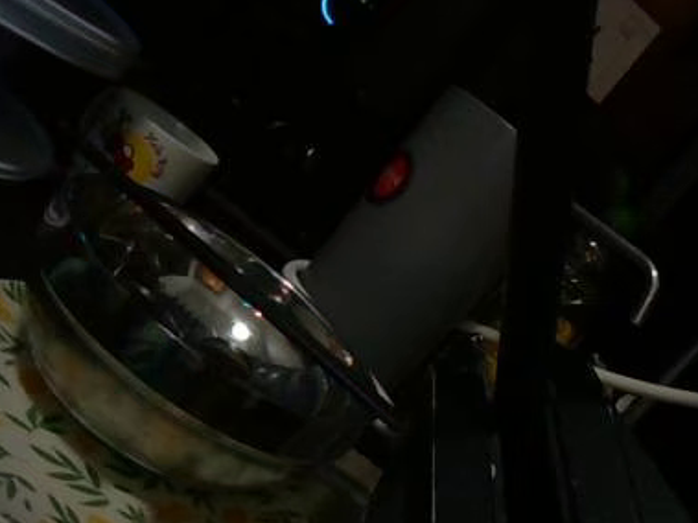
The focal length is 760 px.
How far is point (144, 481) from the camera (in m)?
0.297
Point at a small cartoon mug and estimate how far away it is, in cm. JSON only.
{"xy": [140, 137], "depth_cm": 51.0}
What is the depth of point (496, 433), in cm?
8.2
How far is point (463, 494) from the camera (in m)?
0.074
